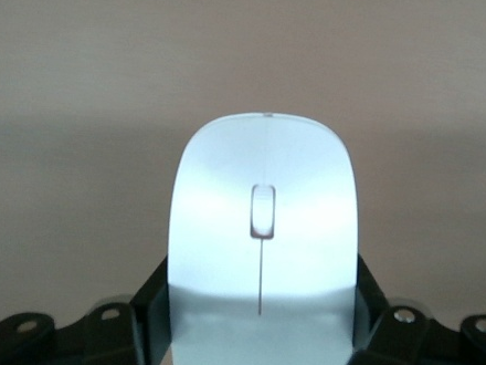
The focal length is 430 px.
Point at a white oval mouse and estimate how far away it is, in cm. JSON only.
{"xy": [262, 237], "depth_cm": 12.4}
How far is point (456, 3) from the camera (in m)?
0.262
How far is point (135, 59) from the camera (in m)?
0.273
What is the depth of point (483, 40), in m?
0.262
